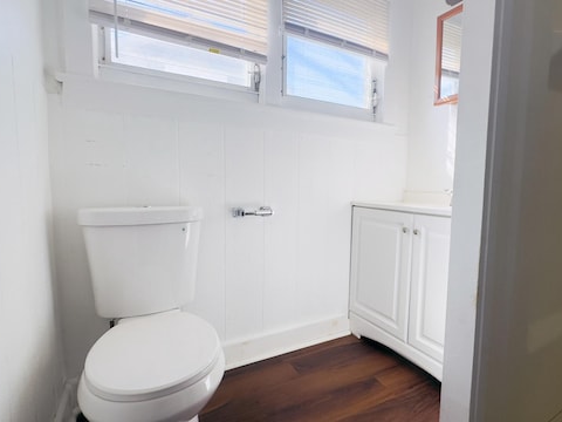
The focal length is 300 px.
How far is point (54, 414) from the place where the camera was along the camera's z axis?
1.06 m

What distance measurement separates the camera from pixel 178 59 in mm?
1411

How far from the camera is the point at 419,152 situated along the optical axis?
1803mm

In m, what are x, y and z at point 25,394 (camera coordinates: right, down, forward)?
(-0.66, 0.48, 0.82)

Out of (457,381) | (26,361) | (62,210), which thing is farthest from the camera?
(62,210)

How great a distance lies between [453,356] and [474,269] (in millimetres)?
214

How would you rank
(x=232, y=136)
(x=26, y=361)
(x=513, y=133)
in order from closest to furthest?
1. (x=513, y=133)
2. (x=26, y=361)
3. (x=232, y=136)

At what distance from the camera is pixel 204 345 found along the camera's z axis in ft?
2.88

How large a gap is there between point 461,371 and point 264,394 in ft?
2.98

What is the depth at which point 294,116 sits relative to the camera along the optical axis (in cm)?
152

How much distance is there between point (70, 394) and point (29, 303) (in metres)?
0.57

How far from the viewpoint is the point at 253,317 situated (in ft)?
4.99

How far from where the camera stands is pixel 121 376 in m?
0.75

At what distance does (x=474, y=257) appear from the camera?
1.90 feet

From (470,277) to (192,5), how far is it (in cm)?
148

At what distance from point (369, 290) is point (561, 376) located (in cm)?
85

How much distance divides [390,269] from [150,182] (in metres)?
1.18

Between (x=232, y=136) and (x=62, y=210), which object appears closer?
(x=62, y=210)

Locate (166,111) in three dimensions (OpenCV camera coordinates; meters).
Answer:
(-0.48, -0.42, 1.30)

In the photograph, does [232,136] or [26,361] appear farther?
[232,136]

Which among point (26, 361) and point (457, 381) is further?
point (26, 361)

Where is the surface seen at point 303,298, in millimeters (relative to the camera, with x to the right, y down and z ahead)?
(132, 487, 1641)

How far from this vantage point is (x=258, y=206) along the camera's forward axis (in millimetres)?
1494
